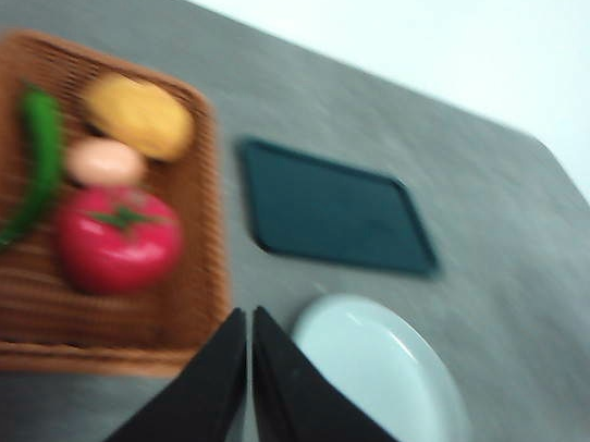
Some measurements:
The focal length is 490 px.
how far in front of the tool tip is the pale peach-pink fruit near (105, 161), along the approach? 0.283 meters
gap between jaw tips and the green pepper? 0.306 meters
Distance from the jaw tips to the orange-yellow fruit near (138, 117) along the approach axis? 0.320 meters
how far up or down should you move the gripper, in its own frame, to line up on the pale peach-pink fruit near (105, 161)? down by 0.038 meters
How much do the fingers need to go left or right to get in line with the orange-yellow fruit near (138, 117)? left by 0.097 meters
